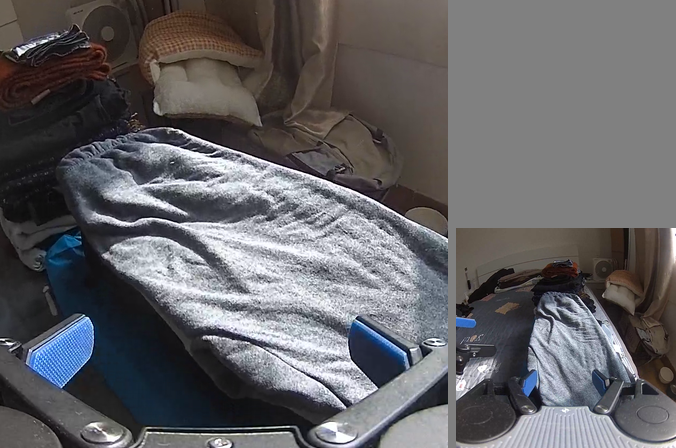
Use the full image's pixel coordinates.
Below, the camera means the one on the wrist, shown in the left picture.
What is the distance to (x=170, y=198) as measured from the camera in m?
0.43

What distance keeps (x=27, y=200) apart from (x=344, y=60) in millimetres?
984

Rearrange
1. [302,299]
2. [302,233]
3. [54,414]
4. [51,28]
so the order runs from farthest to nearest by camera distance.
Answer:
1. [51,28]
2. [302,233]
3. [302,299]
4. [54,414]

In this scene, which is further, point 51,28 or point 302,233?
point 51,28

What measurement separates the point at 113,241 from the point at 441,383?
36.8 centimetres

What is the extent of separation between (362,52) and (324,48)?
4.91 inches

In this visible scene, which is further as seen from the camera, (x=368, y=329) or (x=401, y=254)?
(x=401, y=254)

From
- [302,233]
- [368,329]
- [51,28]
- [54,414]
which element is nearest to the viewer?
[54,414]

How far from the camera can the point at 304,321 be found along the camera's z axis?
310 millimetres

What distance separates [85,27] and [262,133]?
2.982 feet

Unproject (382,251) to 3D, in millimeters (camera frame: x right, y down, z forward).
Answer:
(142, 25, 341)

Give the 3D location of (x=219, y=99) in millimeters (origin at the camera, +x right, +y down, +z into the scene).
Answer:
(-14, -360, 1128)

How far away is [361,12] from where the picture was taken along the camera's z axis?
0.98 metres

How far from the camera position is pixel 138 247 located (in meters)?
0.39

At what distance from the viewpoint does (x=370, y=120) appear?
1160 millimetres

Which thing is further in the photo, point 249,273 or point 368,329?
point 249,273

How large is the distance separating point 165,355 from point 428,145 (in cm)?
100.6

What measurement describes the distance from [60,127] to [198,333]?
1.298ft

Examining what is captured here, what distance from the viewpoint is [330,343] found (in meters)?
0.30

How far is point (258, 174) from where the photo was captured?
433 mm

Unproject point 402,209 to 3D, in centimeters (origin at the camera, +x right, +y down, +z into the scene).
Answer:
(57.2, -4.8, 119.8)

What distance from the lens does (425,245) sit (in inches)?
13.39

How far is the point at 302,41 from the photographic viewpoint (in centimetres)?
105.3
